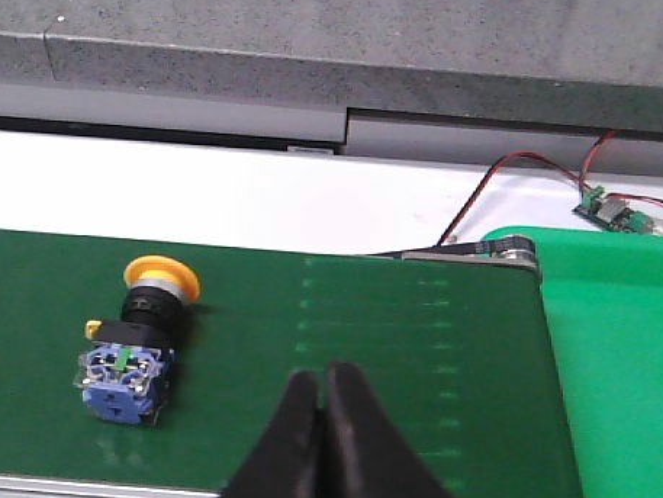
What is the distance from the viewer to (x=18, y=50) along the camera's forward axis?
20.79 inches

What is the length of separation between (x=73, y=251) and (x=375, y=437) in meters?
0.344

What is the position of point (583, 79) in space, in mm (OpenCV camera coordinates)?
(181, -122, 516)

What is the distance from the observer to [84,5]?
0.560m

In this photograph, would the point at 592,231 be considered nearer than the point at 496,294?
No

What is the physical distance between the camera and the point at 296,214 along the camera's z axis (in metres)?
0.536

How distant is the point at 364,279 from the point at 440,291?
42mm

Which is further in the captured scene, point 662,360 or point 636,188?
point 636,188

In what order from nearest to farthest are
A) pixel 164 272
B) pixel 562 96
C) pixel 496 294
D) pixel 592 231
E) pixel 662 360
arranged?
pixel 164 272 → pixel 496 294 → pixel 662 360 → pixel 592 231 → pixel 562 96

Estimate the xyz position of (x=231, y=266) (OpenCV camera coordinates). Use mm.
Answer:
(-56, 10, 398)

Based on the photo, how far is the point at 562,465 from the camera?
32.0 centimetres

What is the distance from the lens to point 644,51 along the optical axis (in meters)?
0.549

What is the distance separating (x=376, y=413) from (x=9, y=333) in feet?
1.016

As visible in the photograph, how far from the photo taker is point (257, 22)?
0.555 m

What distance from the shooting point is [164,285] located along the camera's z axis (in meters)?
0.352

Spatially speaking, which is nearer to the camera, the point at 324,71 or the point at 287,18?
the point at 324,71

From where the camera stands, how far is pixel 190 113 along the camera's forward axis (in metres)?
0.581

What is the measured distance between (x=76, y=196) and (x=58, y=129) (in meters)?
0.092

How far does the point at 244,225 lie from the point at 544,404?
26.2cm

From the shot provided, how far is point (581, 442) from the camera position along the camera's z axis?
0.404 metres

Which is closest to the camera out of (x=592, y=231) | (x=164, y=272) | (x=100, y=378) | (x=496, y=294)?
(x=100, y=378)

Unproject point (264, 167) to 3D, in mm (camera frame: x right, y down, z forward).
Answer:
(-54, -66, 574)

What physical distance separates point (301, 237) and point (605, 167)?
261 mm
